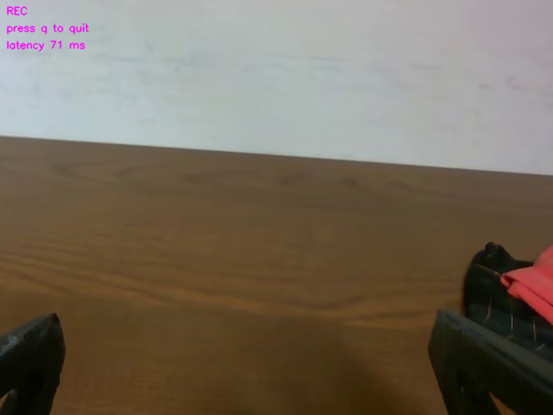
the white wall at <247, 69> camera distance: 53.7 centimeters.
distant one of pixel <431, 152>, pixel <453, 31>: Pixel <431, 152>.
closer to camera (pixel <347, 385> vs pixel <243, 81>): Pixel <347, 385>.
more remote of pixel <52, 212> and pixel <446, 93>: Pixel <446, 93>.
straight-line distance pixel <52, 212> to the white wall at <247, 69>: 32.4 centimeters.
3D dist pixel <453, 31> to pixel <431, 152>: 16.9 centimeters.
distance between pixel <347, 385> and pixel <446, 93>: 44.0 centimeters.
